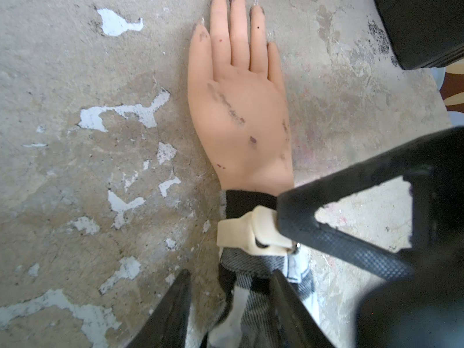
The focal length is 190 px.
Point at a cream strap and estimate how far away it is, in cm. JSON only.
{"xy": [239, 232], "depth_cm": 10.5}
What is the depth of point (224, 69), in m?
0.147
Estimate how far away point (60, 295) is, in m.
0.106
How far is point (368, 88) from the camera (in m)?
0.277
